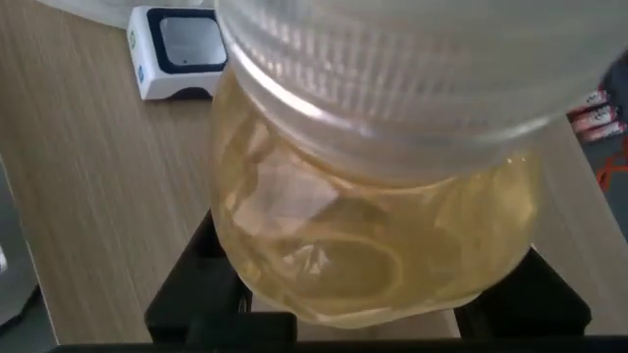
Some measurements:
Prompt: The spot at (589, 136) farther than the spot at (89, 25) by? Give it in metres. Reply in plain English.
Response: Depth-wise, the spot at (589, 136) exceeds the spot at (89, 25) by 1.254 m.

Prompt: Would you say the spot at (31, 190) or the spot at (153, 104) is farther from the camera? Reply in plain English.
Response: Of the spot at (31, 190) and the spot at (153, 104), the one sitting further away is the spot at (153, 104).

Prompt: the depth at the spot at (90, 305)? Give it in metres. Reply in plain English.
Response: From where the picture was taken, the spot at (90, 305) is about 0.293 m away.

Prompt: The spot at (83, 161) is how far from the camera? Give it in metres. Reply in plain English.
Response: The camera is separated from the spot at (83, 161) by 0.325 m.

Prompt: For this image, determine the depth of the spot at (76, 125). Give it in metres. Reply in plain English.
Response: The image puts the spot at (76, 125) at a depth of 0.332 m.

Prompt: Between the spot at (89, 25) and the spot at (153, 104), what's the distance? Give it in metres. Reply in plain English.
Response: The Euclidean distance from the spot at (89, 25) to the spot at (153, 104) measures 0.115 m.

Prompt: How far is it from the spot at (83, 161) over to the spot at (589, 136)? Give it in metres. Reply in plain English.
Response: Measured point to point, the spot at (83, 161) and the spot at (589, 136) are 2.111 m apart.

